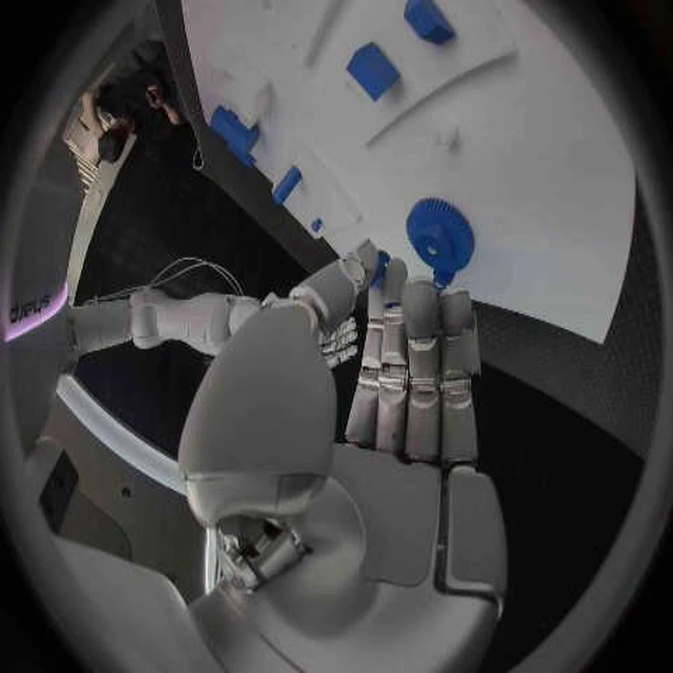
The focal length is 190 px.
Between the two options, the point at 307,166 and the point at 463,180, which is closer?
the point at 463,180

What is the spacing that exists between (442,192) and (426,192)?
0.014 metres

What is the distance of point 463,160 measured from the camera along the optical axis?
0.267 feet

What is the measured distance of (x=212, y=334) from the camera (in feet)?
1.193

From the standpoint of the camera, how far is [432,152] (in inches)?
3.62

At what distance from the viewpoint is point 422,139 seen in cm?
8.9

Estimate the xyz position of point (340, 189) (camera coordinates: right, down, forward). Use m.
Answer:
(0.001, -0.128, 0.184)

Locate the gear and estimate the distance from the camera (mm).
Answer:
(436, 237), 127 mm

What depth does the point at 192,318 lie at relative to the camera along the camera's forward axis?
36.3 cm

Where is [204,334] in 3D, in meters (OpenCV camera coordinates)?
(-0.305, -0.004, 0.364)

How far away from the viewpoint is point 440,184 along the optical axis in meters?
0.107

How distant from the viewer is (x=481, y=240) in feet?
0.381

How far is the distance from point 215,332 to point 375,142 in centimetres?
40.6

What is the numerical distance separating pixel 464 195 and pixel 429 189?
2.8cm

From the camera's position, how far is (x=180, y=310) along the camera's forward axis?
0.365 metres

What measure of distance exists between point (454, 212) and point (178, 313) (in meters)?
0.539
